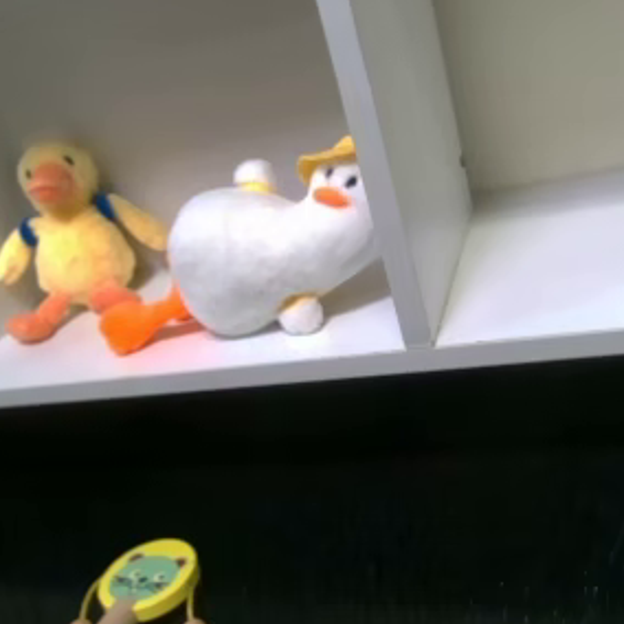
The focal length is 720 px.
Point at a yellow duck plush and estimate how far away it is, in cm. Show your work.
Pixel: (73, 236)
Edge pixels: (11, 234), (135, 264)
Apparent size = sqrt((135 - 11)^2 + (264 - 234)^2) = 128 px
True size: about 8.9 cm
Depth = focal length * true size / apparent size = 720 * 8.9 / 128 = 50.1 cm
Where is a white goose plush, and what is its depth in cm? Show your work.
Pixel: (264, 247)
Edge pixels: (216, 190), (252, 333)
Apparent size = sqrt((252 - 216)^2 + (333 - 190)^2) = 147 px
True size: about 7.6 cm
Depth = focal length * true size / apparent size = 720 * 7.6 / 147 = 37.2 cm
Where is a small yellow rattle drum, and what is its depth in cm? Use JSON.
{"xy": [148, 583], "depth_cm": 34.2}
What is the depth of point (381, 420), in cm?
43.4
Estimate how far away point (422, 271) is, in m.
0.316
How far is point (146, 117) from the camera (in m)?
0.484
